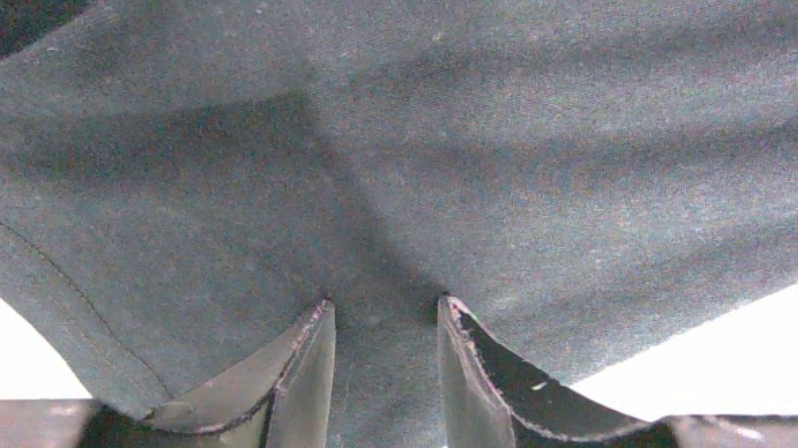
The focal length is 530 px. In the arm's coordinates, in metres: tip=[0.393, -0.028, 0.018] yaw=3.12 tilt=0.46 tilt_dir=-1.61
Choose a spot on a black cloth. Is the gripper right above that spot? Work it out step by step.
Black cloth: pixel (214, 124)
Spot straight below the gripper: (384, 311)
Gap right in the picture ≈ -0.039 m
Gap up in the picture ≈ 0.054 m
Picture right, in the arm's axes = (cos(yaw), sin(yaw)) = (cos(3.12), sin(3.12)) = (-1.000, 0.022)
Picture up, in the arm's axes = (-sin(yaw), cos(yaw)) = (-0.022, -1.000)
Move = gap right · picture right + gap up · picture up = -0.039 · (-1.000, 0.022) + 0.054 · (-0.022, -1.000) = (0.038, -0.055) m
New position = tip + move = (0.393, -0.028) + (0.038, -0.055) = (0.431, -0.083) m
Distance to move = √(0.038² + (-0.055)²) = 0.067 m
Lined up (within 0.02 m)? 0.067 ≥ 0.02, so no
